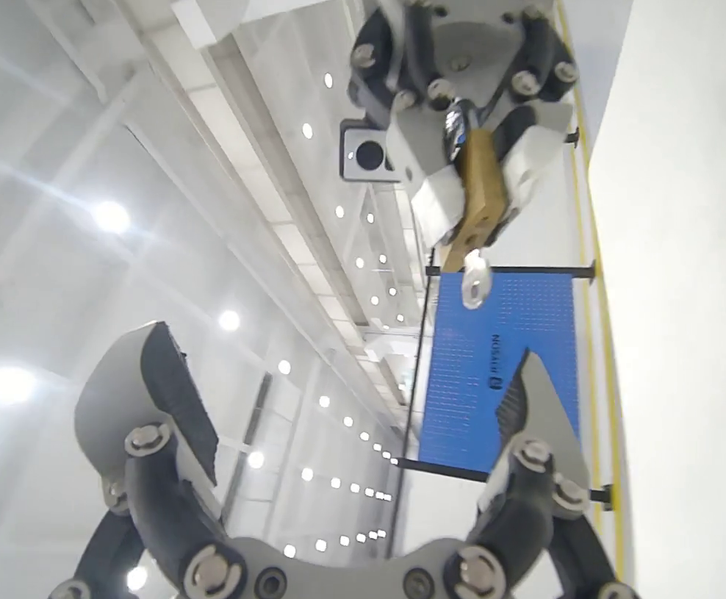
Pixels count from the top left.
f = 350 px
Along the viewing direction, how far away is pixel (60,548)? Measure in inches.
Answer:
It's roughly 105.5 in from the lens.
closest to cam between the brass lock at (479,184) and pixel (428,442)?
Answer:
the brass lock at (479,184)
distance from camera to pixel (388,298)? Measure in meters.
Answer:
I'd say 6.318 m.
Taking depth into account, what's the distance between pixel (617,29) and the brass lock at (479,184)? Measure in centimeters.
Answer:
Roughly 325.9 cm.
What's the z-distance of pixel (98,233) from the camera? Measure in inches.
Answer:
The camera is 125.1 in from pixel (98,233).
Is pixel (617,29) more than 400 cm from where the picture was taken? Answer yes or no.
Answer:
No.
